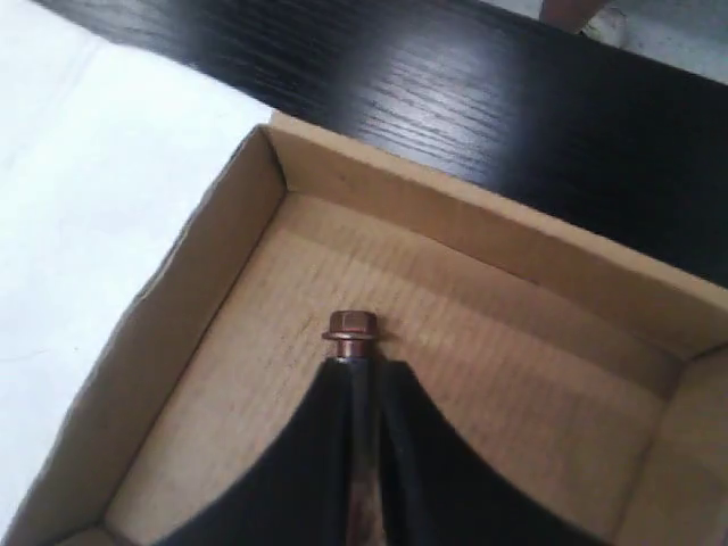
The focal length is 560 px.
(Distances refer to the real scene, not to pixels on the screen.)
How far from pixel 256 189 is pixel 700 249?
6.46 inches

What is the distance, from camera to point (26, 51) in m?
0.257

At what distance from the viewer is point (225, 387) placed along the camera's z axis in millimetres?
208

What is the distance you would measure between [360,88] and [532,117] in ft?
0.238

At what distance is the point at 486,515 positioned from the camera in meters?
0.065

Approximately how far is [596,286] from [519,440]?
60mm

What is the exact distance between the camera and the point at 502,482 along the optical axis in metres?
0.074

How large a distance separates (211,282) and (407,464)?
142 millimetres

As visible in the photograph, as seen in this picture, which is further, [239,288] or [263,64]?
[263,64]

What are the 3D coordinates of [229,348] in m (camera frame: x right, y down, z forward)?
(-0.052, 0.039, 0.212)

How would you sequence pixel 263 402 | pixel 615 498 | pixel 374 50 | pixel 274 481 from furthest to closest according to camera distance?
pixel 374 50 > pixel 263 402 > pixel 615 498 > pixel 274 481

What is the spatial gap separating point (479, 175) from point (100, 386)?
0.507 feet

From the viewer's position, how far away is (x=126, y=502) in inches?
7.92

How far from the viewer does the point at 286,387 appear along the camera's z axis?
20.7cm

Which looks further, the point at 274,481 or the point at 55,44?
the point at 55,44

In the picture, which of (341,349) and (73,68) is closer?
(341,349)

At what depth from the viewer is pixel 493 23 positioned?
238mm

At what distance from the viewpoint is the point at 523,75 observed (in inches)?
9.05

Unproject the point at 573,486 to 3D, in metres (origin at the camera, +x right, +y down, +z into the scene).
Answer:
(0.069, 0.080, 0.187)

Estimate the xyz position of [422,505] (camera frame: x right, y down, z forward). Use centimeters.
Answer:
(0.7, 3.1, 6.8)

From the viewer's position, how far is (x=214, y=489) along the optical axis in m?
0.199

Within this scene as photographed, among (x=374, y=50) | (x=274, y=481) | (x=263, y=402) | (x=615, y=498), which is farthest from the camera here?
(x=374, y=50)

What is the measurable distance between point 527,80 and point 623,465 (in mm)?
148
